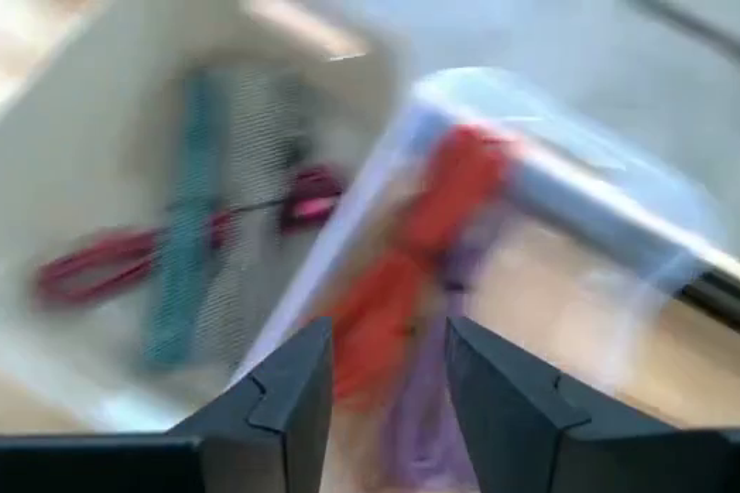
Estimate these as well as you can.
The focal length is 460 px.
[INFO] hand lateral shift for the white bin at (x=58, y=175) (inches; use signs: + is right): -6
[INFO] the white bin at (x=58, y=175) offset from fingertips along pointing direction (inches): 5
